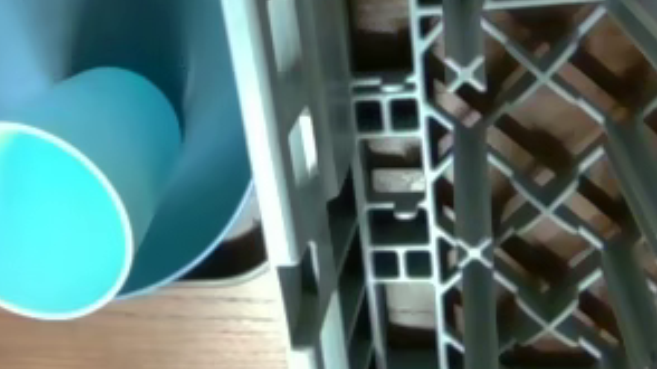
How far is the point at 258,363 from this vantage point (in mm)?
362

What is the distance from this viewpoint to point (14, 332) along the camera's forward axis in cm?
38.2

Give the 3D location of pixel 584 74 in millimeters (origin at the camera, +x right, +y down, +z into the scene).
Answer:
(94, -41, 272)

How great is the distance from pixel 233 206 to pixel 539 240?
12.7cm

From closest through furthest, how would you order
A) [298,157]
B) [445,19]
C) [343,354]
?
[298,157]
[445,19]
[343,354]

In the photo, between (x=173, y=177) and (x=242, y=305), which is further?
(x=242, y=305)

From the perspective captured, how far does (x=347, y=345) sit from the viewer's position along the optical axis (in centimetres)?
29.1

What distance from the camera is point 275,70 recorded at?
0.195 m

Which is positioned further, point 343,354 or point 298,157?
point 343,354

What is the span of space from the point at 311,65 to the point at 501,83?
86mm

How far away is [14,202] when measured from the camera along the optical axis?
0.266 metres

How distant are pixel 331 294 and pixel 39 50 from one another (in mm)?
162

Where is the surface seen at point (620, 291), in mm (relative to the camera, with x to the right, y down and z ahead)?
(102, 37, 266)

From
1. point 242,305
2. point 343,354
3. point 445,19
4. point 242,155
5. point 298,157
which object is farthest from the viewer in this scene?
point 242,305

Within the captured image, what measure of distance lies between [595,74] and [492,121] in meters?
0.041

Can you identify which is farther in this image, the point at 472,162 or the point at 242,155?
the point at 242,155

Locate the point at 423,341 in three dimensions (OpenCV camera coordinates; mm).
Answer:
(42, 69, 336)

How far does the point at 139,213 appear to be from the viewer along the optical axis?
24.8cm

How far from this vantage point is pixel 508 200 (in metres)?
0.299

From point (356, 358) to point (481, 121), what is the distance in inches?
4.25

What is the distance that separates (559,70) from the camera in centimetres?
27.2

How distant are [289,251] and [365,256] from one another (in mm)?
100

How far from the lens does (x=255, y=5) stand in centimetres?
18.4
